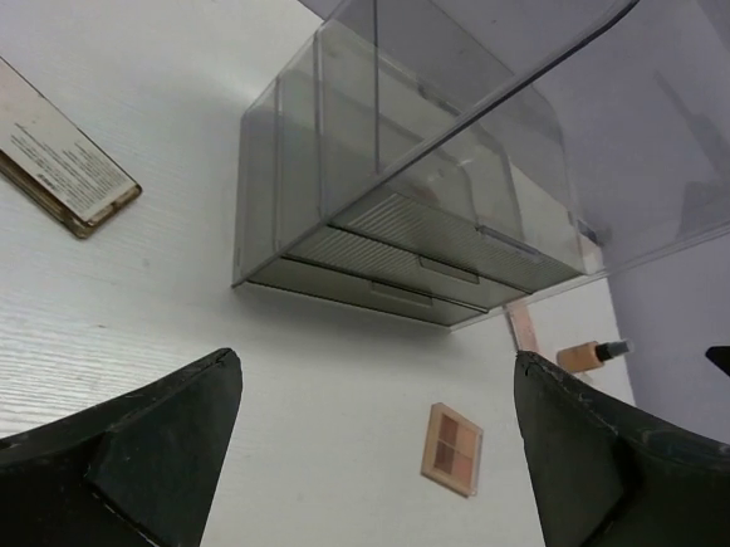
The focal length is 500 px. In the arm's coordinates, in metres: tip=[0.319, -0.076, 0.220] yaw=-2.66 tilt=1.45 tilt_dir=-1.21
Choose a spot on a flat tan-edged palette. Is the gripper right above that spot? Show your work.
Flat tan-edged palette: at (57, 157)
Spot straight below the gripper: (131, 462)
Gap right in the image ≈ -0.091 m
Gap up in the image ≈ 0.160 m
Image right, in the arm's axes = (cos(yaw), sin(yaw)) = (cos(-2.66), sin(-2.66)) = (-0.886, -0.463)
Image up, in the arm's axes = (-sin(yaw), cos(yaw)) = (0.463, -0.886)
Move = gap right × image right + gap up × image up = -0.091 × (-0.886, -0.463) + 0.160 × (0.463, -0.886) = (0.155, -0.100) m
New position = tip + move = (0.319, -0.076) + (0.155, -0.100) = (0.474, -0.176) m
Length of the move = √(0.155² + (-0.100)²) = 0.184 m
Lined up (within 0.02 m)? 0.184 ≥ 0.02, so no
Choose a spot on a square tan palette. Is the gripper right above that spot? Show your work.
Square tan palette: at (451, 449)
Spot straight below the gripper: (131, 462)
Gap right in the image ≈ 0.274 m
Gap up in the image ≈ 0.051 m
Image right, in the arm's axes = (cos(yaw), sin(yaw)) = (cos(-2.66), sin(-2.66)) = (-0.886, -0.463)
Image up, in the arm's axes = (-sin(yaw), cos(yaw)) = (0.463, -0.886)
Move = gap right × image right + gap up × image up = 0.274 × (-0.886, -0.463) + 0.051 × (0.463, -0.886) = (-0.219, -0.172) m
New position = tip + move = (0.319, -0.076) + (-0.219, -0.172) = (0.100, -0.248) m
Length of the move = √((-0.219)² + (-0.172)²) = 0.278 m
Lined up (within 0.02 m)? 0.278 ≥ 0.02, so no
